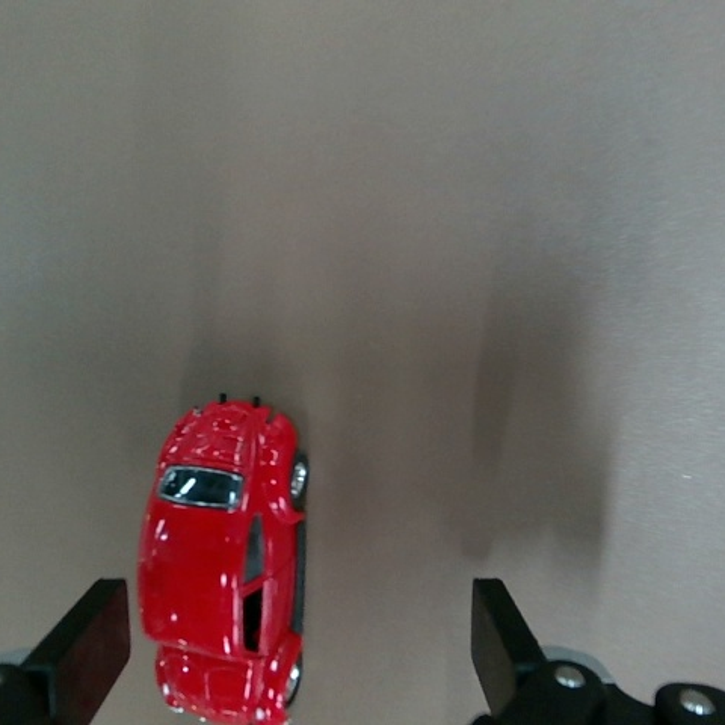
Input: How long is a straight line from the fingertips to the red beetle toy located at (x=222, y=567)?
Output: 3 cm.
